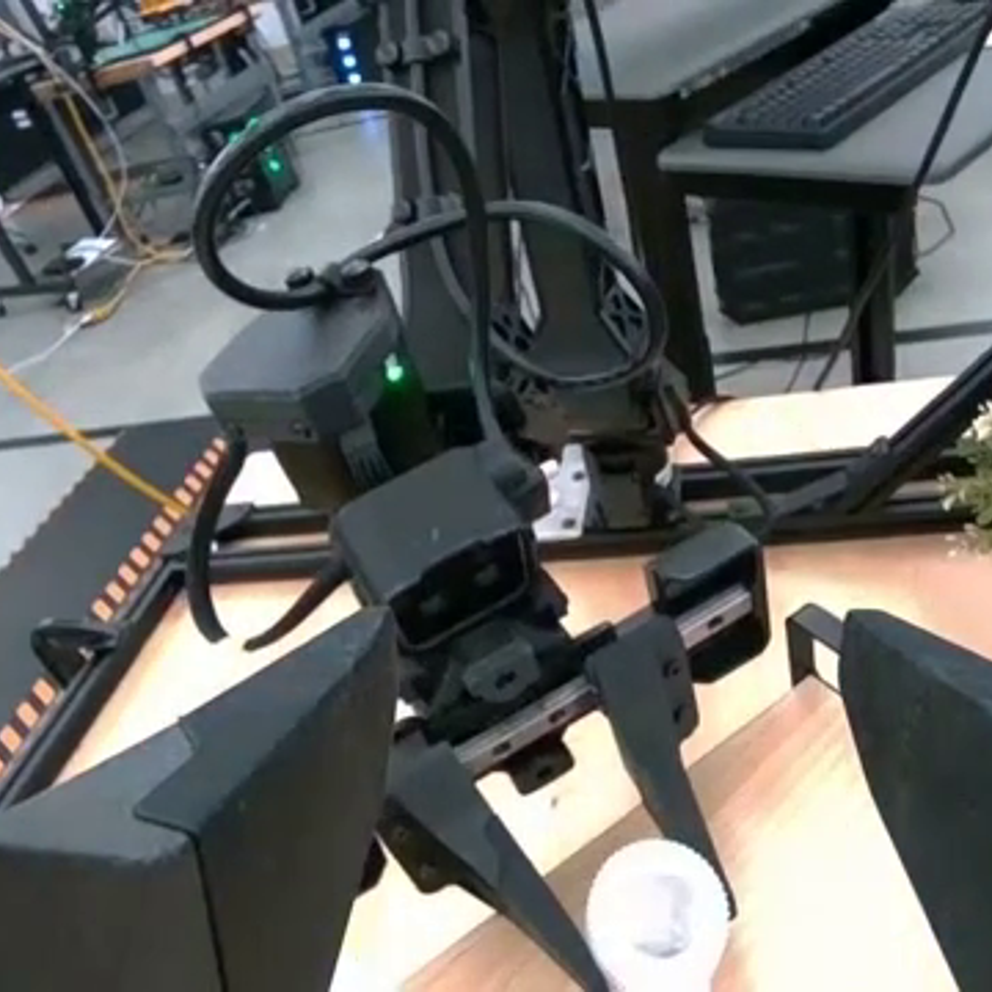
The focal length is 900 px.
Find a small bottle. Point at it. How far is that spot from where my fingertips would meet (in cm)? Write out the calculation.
Where the fingertips would meet: at (626, 659), depth ≈ 11.0 cm
Small bottle: at (657, 905), depth ≈ 21.5 cm
Ahead = object depth − fingertip depth = 21.5 − 11.0 = 10.5 cm
Right of the fingertips ≈ 1.7 cm
Down from the fingertips ≈ 7.8 cm
Straight-line distance = √(ahead² + right² + down²) = √(10.5² + 1.7² + 7.8²) = 13.2 cm
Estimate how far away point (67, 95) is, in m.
4.190
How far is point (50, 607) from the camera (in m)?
2.263
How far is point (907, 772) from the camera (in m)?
0.091
